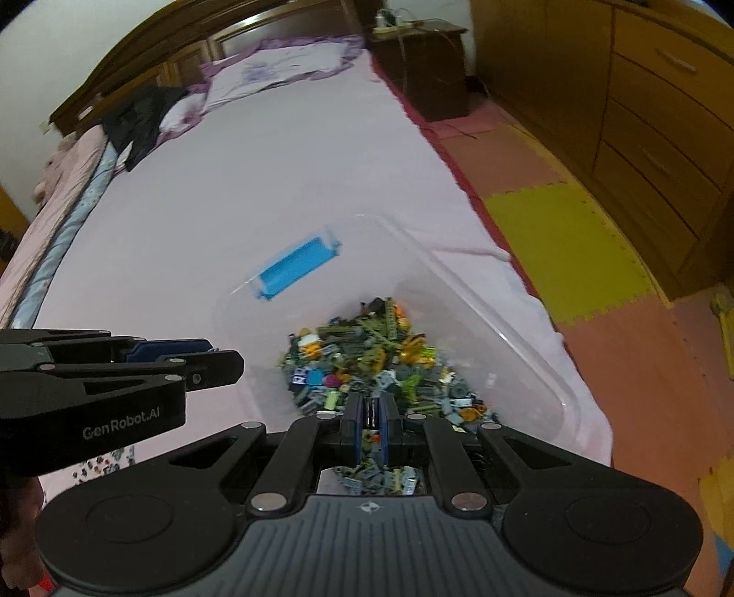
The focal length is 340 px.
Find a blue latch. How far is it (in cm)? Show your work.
Pixel: (296, 267)
Edges: (258, 290), (326, 245)
Apparent size = √((326 - 258)² + (290 - 245)²) = 82 px
Physical size ≈ 8.2 cm
Depth = focal length × physical size / apparent size = 340 × 8.2 / 82 = 34.0 cm
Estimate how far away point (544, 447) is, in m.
0.074
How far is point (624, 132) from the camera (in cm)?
71.4
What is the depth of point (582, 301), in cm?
84.7
